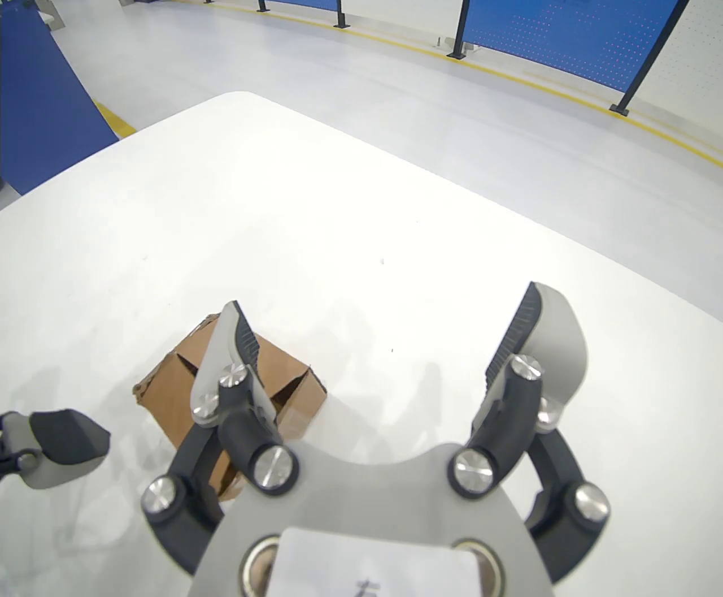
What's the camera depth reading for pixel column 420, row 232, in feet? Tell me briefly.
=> Roughly 1.1 feet.
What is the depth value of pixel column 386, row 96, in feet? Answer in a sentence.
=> That's 6.6 feet.
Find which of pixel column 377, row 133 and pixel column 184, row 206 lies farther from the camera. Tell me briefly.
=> Probably pixel column 377, row 133.
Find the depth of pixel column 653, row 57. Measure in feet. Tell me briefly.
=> Depth: 5.5 feet.
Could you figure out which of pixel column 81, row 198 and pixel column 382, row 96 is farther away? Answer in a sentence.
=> Pixel column 382, row 96 sits farther back.
